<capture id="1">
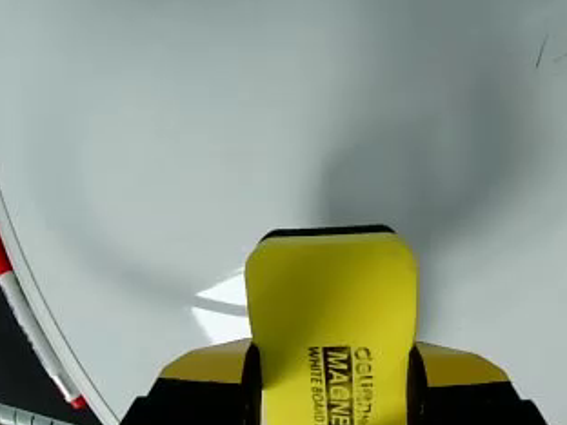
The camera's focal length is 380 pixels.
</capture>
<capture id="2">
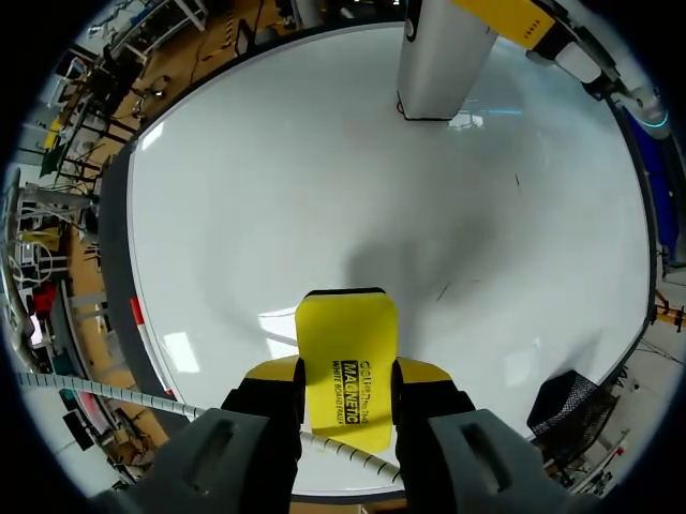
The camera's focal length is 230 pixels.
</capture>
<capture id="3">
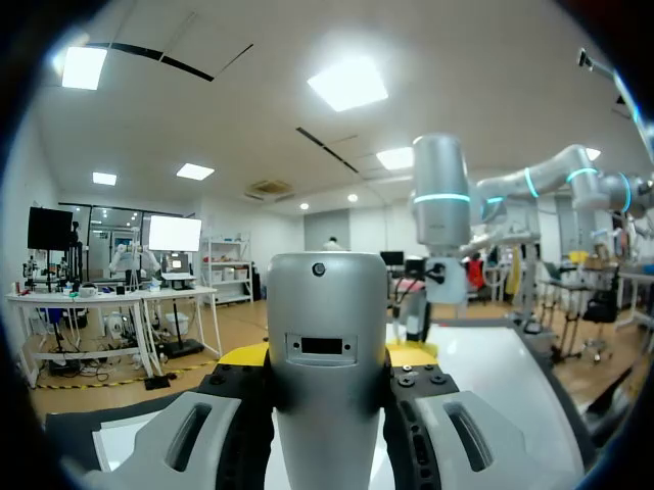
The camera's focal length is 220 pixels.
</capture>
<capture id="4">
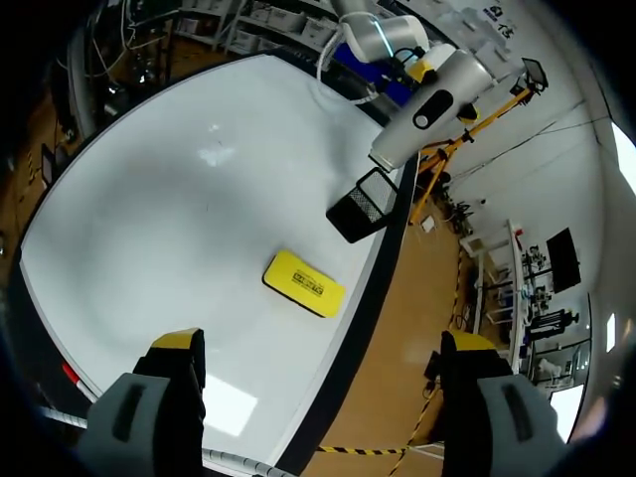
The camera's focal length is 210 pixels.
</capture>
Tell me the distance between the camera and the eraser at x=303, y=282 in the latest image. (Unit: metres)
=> 0.271 m
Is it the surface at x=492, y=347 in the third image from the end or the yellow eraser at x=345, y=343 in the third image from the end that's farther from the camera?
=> the surface at x=492, y=347 in the third image from the end
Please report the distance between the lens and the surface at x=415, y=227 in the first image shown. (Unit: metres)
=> 0.175 m
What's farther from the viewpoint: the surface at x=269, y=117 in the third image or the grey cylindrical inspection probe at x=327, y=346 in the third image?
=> the surface at x=269, y=117 in the third image
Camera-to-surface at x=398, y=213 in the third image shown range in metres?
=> 5.335 m
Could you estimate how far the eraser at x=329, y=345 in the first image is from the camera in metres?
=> 0.096 m
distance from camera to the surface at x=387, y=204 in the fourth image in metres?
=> 0.329 m
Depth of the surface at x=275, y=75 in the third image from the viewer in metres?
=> 1.422 m
